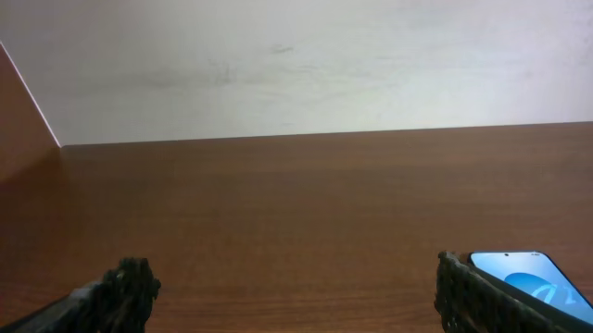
Find the distance between the spot at (342, 252) and the camera.
13.1 inches
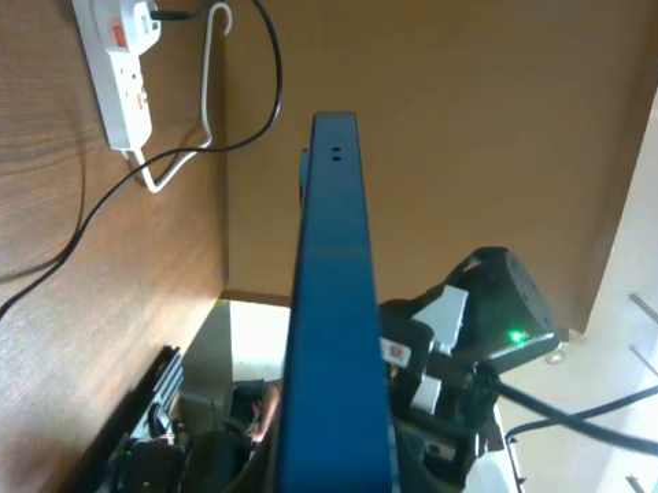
Find the distance between the spot at (218, 71) and the camera.
31.7 inches
